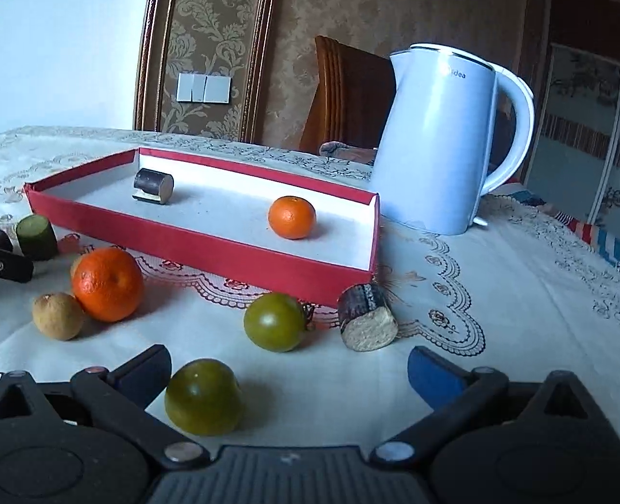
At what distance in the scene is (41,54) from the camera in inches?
28.45

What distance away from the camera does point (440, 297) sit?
28.3 centimetres

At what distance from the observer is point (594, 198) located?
2.569 metres

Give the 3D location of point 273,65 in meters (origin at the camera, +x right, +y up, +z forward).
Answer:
(-0.123, 0.667, 1.161)

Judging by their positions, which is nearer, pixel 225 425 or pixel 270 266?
pixel 225 425

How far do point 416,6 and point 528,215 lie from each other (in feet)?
4.401

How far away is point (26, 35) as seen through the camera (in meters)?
0.669

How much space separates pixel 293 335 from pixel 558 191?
145.44 inches

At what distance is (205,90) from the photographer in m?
1.012

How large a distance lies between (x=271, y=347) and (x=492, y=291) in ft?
0.756

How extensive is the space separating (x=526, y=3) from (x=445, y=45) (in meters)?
1.311

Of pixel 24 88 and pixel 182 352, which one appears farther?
pixel 24 88

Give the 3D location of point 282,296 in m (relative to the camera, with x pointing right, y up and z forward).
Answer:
(-0.015, -0.024, 0.197)

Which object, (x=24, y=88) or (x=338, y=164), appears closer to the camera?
(x=338, y=164)

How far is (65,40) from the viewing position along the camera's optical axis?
739 millimetres

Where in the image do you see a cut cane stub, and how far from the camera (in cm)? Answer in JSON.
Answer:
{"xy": [367, 317], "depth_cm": 19.9}

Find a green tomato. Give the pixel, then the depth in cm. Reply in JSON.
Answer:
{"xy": [203, 404], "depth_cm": 12.8}

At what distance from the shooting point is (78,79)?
815 millimetres

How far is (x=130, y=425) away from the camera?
60mm
